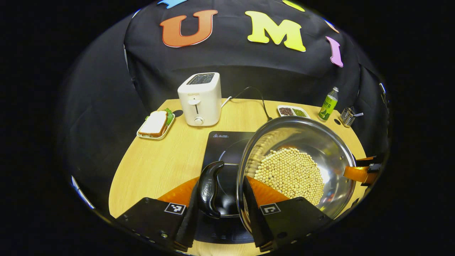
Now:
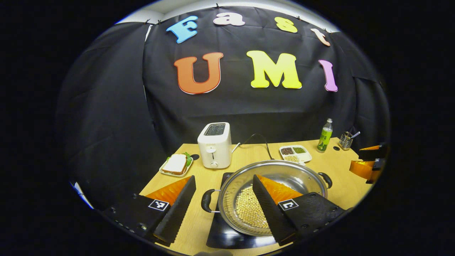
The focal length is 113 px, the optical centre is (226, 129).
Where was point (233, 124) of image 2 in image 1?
[223, 75]
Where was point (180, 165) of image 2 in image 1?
[159, 124]
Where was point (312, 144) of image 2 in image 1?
[313, 110]
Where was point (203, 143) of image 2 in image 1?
[185, 92]
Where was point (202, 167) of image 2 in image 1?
[185, 125]
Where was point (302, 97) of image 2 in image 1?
[305, 61]
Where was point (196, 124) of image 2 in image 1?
[180, 78]
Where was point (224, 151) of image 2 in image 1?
[211, 103]
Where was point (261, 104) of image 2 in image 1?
[258, 57]
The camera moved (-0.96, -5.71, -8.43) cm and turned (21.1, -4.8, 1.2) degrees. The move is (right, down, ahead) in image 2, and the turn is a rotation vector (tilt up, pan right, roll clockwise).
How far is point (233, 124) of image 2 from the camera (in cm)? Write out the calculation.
Same point in image 1: (223, 75)
Lens distortion: too large to triangulate
Estimated depth ≈ 68.2 cm
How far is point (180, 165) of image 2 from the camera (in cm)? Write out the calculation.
Same point in image 1: (159, 124)
Lens distortion: too large to triangulate
Estimated depth ≈ 43.6 cm
